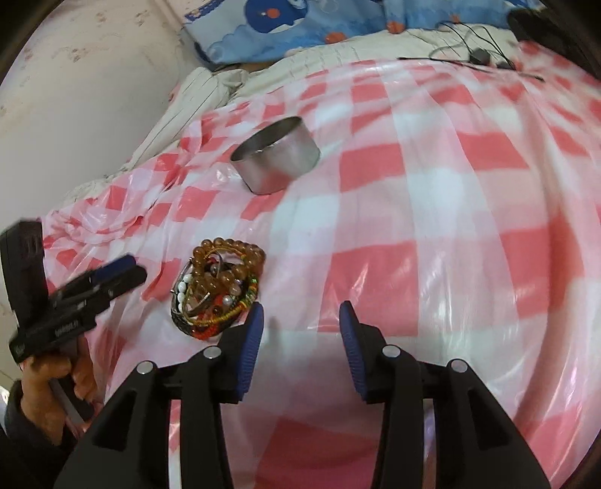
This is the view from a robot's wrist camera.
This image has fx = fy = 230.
Is the gap between the camera and the spot at x=125, y=233 smaller than 9 in?
a: Yes
b: No
-> b: No
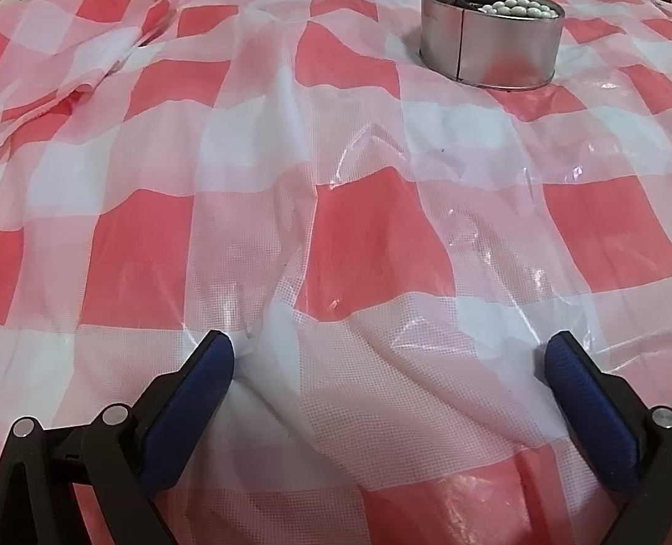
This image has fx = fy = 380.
Is the gap between the camera and the spot at x=404, y=156 smaller than 4 in?
a: Yes
b: No
-> b: No
